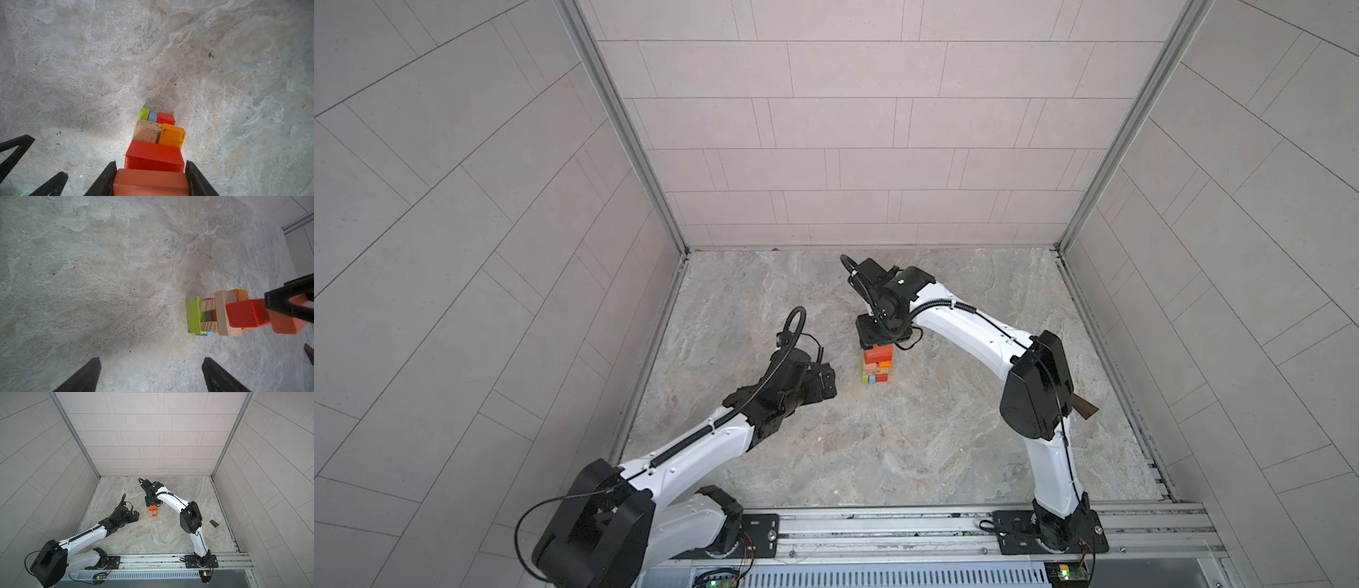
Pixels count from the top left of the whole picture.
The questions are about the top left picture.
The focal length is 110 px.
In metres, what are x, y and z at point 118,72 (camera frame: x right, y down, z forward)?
(-0.060, -0.057, 0.199)

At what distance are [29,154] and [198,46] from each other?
0.409 m

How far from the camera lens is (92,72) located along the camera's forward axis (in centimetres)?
20.3

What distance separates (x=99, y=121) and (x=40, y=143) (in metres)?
0.149

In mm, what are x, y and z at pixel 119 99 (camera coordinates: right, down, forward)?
(-60, -12, 208)

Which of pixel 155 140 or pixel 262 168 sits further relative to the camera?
pixel 262 168

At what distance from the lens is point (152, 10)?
0.176 metres

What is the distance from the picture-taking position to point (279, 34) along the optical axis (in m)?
0.168

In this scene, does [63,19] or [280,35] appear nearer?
[280,35]

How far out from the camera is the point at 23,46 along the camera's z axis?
0.671ft

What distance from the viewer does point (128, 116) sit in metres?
0.213

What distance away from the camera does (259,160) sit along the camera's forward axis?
0.208 metres

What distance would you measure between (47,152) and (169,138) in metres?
0.283

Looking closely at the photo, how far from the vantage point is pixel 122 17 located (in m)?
0.182

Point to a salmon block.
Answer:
[150,183]

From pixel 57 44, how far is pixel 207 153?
33.7 cm

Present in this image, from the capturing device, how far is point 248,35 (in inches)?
6.76

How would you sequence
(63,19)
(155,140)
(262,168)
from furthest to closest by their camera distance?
(262,168) > (63,19) > (155,140)
